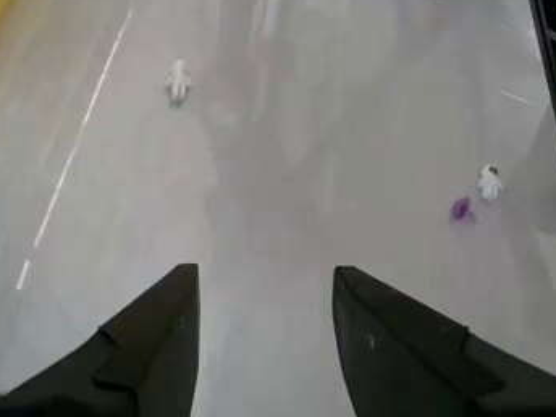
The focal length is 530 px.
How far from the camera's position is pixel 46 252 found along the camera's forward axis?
31.8 cm

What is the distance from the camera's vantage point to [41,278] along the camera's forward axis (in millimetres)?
310

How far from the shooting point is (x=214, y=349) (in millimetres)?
336

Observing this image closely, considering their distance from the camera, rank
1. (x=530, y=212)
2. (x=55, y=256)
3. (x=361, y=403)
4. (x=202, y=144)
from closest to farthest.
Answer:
(x=361, y=403)
(x=55, y=256)
(x=202, y=144)
(x=530, y=212)

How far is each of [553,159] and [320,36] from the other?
0.267 m

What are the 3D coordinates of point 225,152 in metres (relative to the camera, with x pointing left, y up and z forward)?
(0.042, 0.043, 0.403)

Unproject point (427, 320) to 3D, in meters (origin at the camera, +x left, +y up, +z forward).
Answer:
(-0.022, -0.017, 0.082)

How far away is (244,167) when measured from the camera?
0.404 metres

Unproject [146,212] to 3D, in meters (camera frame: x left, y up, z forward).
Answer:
(0.092, -0.003, 0.356)

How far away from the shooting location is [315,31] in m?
0.502

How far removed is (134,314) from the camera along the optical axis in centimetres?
7.9

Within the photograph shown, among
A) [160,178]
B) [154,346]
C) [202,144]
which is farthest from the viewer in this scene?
[202,144]

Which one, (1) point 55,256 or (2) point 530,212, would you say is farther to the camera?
(2) point 530,212

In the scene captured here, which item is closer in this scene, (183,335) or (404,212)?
(183,335)

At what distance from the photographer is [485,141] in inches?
20.72

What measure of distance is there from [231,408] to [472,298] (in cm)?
22.1

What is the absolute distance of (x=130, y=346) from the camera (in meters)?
0.069

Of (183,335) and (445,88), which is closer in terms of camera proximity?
(183,335)

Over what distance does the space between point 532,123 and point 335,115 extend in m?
0.236

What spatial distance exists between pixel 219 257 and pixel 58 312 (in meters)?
0.112

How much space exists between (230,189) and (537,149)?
33.9cm

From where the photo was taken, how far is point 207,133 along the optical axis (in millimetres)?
404
